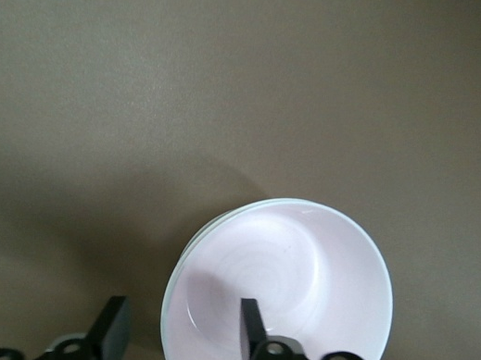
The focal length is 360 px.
1. In which lateral direction, left or right, does the pink bowl seen at (x=305, y=279) sit relative to the gripper?
right
2. Guess how far the pink bowl seen at (x=305, y=279) is from the lens. Answer in centimetres.
about 21.4 centimetres
